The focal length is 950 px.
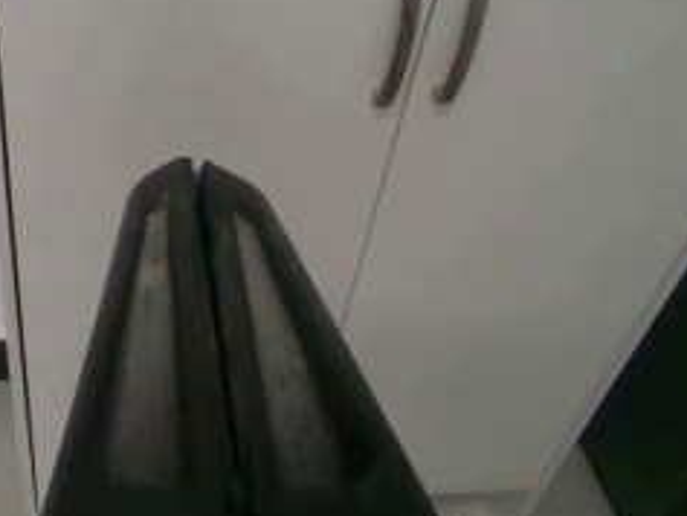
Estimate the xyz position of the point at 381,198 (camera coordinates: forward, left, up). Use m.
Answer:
(0.686, -0.023, 0.042)

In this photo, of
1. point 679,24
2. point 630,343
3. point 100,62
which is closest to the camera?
point 100,62

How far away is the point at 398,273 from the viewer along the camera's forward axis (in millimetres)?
752

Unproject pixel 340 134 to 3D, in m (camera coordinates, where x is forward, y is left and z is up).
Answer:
(0.628, 0.004, 0.080)

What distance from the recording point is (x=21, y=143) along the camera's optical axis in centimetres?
54.5

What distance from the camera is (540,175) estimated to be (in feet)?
2.34

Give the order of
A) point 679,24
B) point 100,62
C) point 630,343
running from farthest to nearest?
point 630,343 > point 679,24 > point 100,62

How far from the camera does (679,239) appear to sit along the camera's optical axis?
80.9cm

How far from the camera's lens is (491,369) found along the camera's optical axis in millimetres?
888

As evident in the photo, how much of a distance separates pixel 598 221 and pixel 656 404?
1.445ft

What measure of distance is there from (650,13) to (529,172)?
131 mm

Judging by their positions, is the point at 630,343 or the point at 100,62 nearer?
the point at 100,62

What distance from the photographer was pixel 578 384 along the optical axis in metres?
0.94

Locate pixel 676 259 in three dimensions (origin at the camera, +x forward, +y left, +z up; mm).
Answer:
(825, -253, 0)

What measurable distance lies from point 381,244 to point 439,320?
118 millimetres

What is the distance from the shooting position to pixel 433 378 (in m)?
0.87

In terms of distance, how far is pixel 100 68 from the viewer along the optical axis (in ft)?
1.73

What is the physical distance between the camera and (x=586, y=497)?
1.25m

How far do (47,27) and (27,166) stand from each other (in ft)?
0.33

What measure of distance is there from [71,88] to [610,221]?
431mm

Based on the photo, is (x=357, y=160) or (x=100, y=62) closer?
(x=100, y=62)

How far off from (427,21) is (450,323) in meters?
0.31
